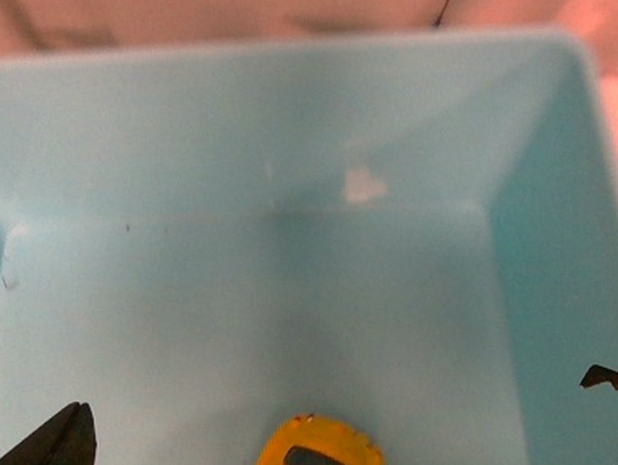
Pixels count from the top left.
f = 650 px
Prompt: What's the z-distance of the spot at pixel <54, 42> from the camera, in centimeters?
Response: Approximately 24.3 cm.

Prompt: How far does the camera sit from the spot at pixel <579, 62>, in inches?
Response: It's 7.8 in away.

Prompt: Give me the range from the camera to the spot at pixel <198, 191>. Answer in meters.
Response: That's 0.272 m.

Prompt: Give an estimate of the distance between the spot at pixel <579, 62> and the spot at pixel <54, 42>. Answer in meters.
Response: 0.183 m or so.

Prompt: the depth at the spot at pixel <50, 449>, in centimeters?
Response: I'd estimate 8.3 cm.

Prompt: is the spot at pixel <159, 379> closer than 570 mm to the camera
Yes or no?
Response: Yes.

